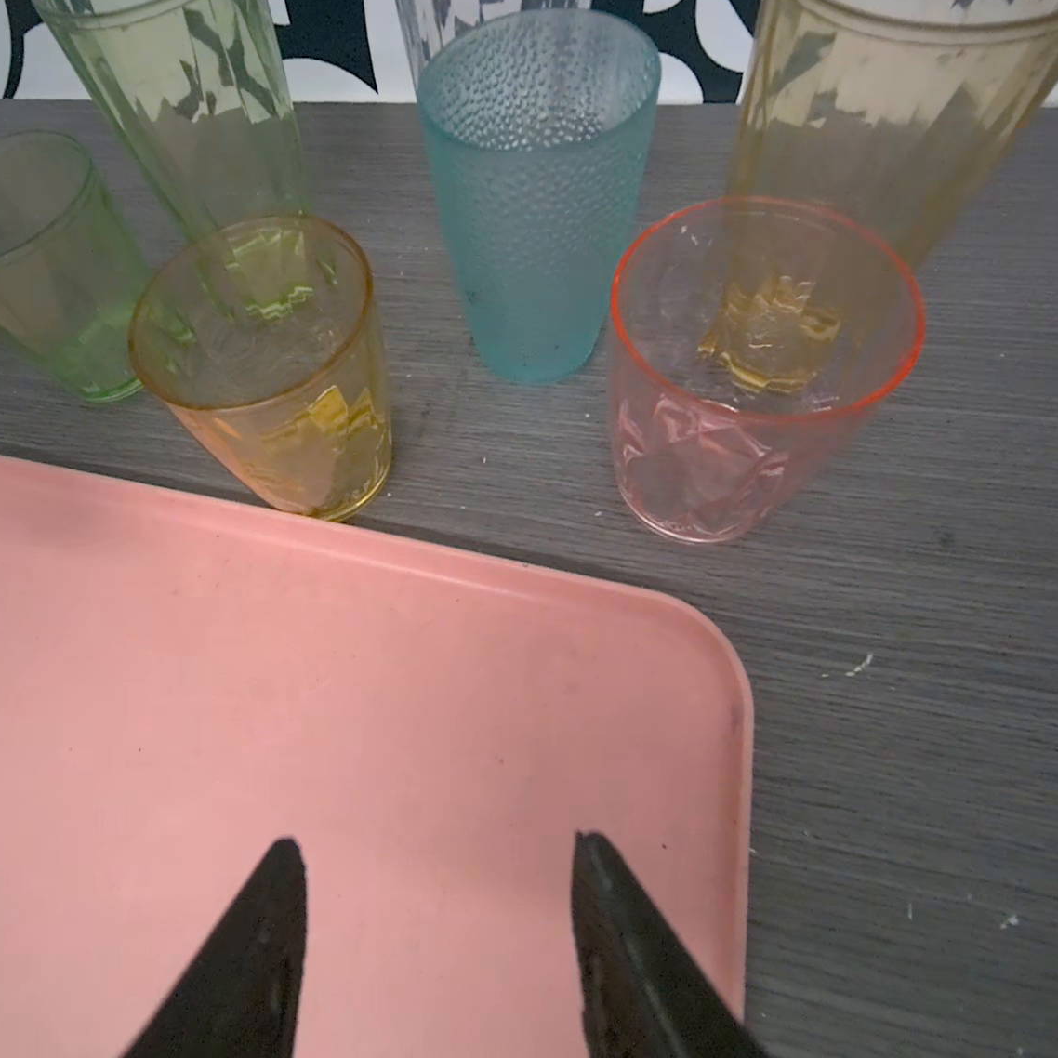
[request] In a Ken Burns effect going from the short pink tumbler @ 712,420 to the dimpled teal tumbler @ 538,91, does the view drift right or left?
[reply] left
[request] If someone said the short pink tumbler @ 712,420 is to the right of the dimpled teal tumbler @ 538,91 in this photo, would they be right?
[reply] yes
